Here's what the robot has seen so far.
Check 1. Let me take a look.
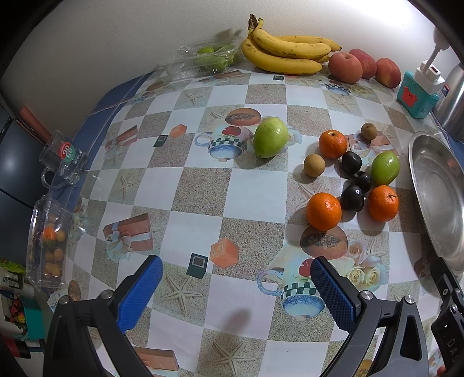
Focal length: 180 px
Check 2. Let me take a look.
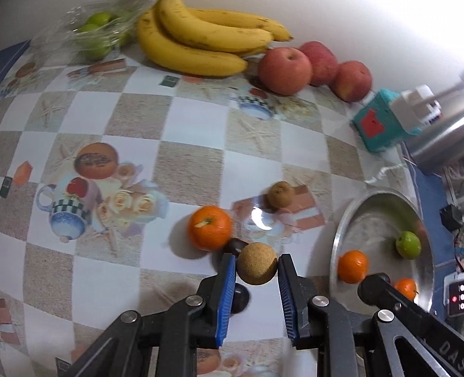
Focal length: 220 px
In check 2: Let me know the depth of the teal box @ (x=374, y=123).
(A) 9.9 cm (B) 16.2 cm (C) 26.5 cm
(C)
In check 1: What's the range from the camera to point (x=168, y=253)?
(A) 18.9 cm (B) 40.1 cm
(A)
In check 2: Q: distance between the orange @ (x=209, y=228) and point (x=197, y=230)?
1.0 cm.
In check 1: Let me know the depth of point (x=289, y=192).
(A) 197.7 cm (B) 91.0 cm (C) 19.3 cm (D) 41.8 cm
(C)
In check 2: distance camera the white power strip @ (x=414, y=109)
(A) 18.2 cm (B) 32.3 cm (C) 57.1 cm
(A)
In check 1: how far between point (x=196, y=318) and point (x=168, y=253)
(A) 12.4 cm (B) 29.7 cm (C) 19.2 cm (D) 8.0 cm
(D)
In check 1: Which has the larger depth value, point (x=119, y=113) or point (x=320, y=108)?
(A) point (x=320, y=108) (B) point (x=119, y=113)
(B)
